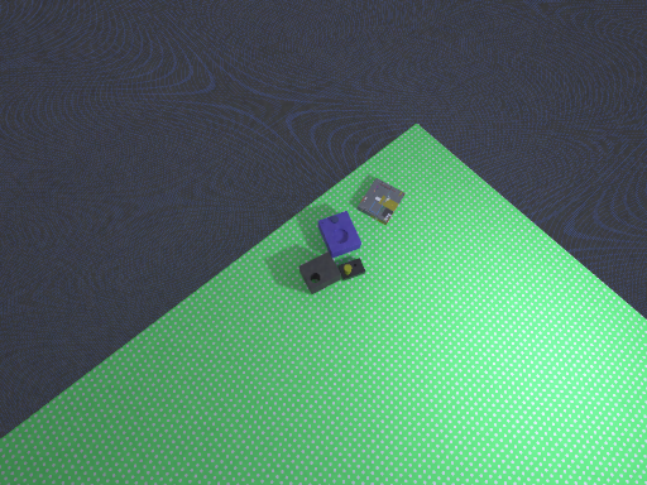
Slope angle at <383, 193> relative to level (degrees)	0
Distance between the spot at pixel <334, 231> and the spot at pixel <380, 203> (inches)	7.1
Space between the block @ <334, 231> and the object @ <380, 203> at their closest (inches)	1.7
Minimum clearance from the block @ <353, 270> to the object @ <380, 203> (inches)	5.5
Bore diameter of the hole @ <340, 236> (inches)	1.8
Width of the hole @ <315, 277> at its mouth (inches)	1.1
